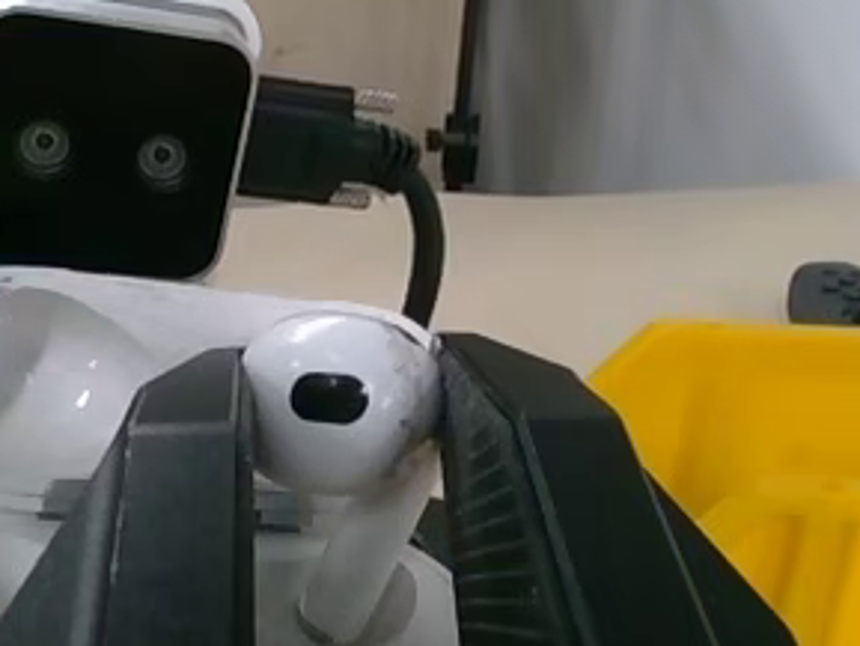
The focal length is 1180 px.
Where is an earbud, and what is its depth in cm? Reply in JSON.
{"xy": [346, 397], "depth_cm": 9.5}
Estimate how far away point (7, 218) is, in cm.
17.1
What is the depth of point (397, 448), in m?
0.095
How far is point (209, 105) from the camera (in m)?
0.170
